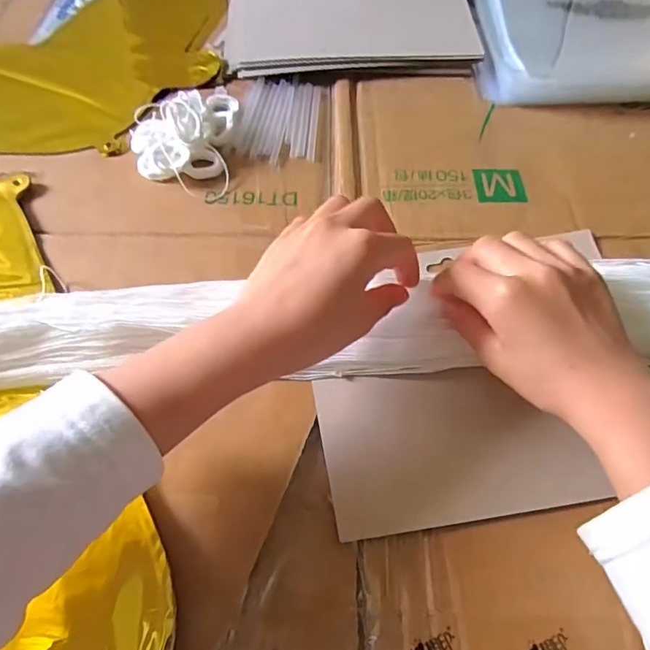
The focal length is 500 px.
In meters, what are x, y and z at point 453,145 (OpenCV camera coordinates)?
(0.094, -0.130, 0.385)

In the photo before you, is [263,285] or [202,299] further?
[202,299]

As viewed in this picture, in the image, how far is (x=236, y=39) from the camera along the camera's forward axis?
46.6 cm

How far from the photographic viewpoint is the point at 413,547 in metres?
0.234

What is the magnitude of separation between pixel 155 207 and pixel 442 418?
9.37 inches

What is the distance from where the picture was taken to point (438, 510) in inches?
9.52

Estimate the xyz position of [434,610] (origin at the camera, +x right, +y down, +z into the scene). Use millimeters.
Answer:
(51, 133, 220)

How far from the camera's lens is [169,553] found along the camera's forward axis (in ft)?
0.741

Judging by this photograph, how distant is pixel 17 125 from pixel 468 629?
45.9 cm

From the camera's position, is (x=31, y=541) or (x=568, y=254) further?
(x=568, y=254)

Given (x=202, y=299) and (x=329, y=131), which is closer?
(x=202, y=299)

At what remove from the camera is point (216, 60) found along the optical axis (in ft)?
1.445

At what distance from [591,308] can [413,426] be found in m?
0.103

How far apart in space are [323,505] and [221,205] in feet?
0.706

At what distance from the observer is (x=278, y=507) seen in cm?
24.1

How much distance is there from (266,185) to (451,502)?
0.805 feet

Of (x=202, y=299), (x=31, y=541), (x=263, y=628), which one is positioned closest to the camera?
(x=31, y=541)

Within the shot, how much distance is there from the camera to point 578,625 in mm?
216

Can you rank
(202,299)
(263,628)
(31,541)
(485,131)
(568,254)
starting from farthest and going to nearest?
(485,131), (202,299), (568,254), (263,628), (31,541)

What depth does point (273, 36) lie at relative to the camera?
0.467m

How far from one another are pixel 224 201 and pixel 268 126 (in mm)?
79

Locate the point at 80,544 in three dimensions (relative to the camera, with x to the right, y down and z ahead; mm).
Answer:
(-94, 85, 182)

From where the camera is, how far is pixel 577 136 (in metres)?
0.388
